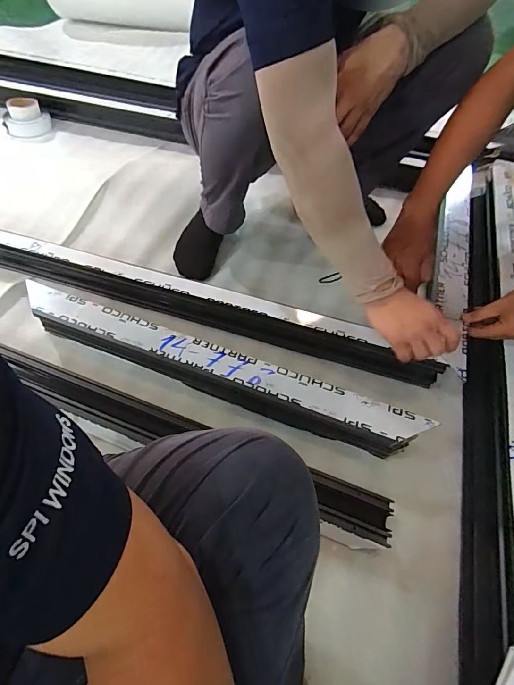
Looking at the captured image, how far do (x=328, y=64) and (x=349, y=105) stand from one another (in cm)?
14.2

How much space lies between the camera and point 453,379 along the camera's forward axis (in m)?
0.730

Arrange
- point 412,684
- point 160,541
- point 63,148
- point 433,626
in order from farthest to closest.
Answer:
1. point 63,148
2. point 433,626
3. point 412,684
4. point 160,541

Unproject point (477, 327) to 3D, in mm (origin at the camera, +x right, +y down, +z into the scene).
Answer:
(386, -21, 707)

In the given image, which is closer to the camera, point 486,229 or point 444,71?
point 444,71

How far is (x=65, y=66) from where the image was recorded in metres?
1.378

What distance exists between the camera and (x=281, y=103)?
50.7 centimetres

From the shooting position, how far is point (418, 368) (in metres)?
0.702

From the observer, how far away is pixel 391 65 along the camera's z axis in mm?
585

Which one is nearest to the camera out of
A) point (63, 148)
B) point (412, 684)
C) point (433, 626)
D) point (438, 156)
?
point (412, 684)

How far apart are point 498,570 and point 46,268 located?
92.5 centimetres

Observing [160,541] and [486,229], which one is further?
[486,229]

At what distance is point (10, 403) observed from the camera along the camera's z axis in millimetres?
163

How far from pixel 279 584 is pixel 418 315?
448mm

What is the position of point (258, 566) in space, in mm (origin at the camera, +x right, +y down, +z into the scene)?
(1, 172, 276)

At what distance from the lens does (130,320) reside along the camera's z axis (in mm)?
664

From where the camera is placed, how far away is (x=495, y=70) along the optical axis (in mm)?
682

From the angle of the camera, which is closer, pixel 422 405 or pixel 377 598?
pixel 377 598

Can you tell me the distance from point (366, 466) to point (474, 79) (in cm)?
69.3

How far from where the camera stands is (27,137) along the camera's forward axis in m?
1.195

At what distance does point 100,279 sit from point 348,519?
2.078ft

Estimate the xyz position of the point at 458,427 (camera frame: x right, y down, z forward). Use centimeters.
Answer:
(34.8, 15.3, 68.0)

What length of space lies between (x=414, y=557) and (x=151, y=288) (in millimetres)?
628
